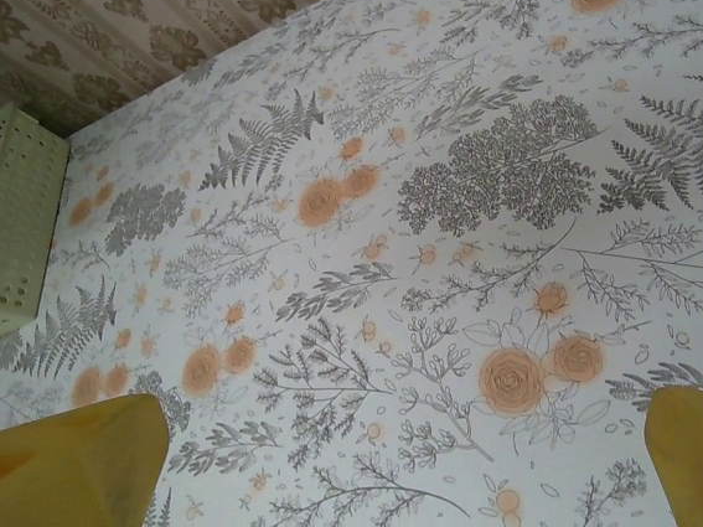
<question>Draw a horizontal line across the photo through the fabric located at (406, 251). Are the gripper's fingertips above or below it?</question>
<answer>below</answer>
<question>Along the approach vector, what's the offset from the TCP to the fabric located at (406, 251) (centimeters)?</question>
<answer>25.2</answer>
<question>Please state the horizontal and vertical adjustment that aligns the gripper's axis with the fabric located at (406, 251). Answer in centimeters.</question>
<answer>right by 0.5, down by 9.6</answer>
